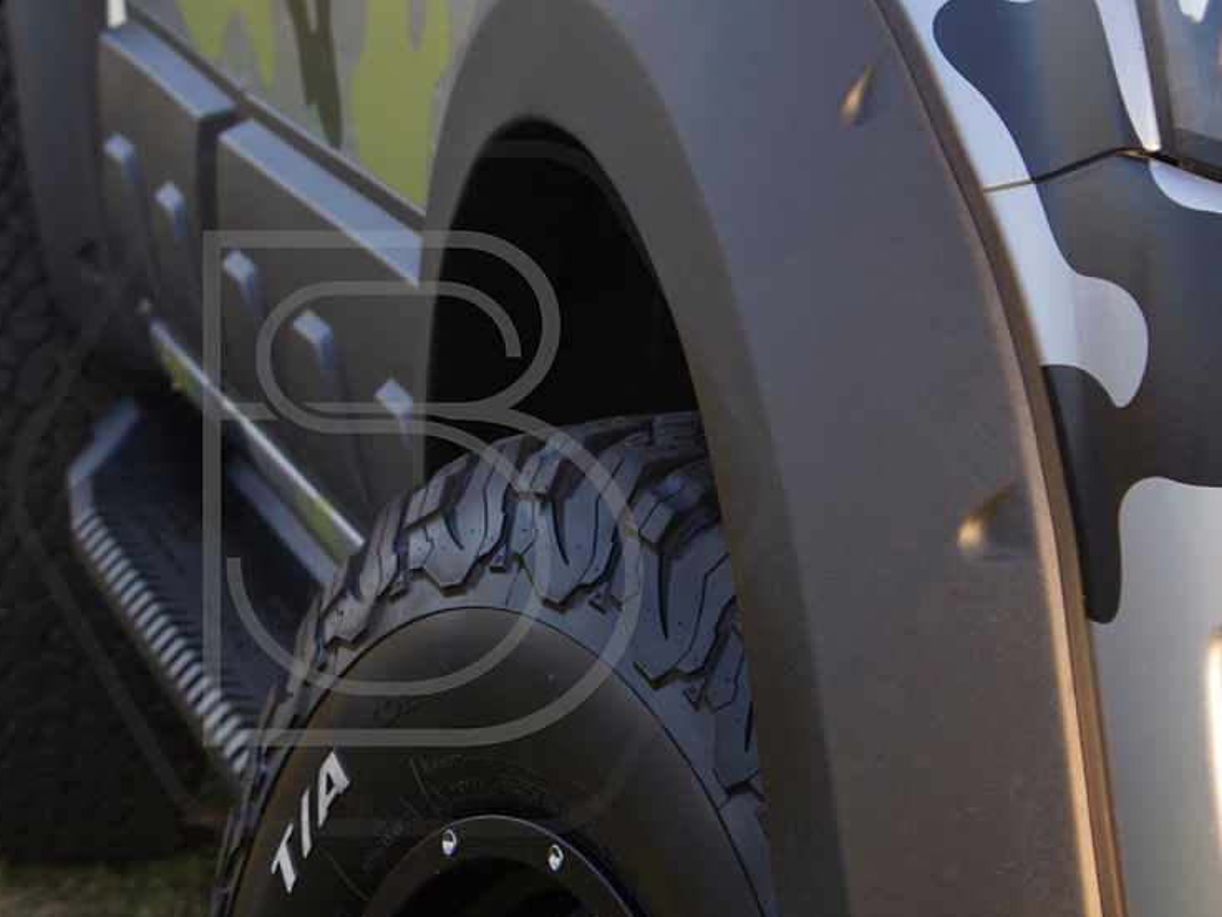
1. Give me the range from the camera to the matte black fender flare @ (848,480). Report lengths in feet. Number only.
6.5
2. the matt black steel side step @ (193,566) broader than 0.4 ft
Write 1 for yes and 0 for no.
1
3. How far does the camera sit from the matt black steel side step @ (193,566) in feet? Number only.
11.4
4. What is the Euclidean distance between the matt black steel side step @ (193,566) and the matte black fender flare @ (848,480) in feet? Number only.
5.1
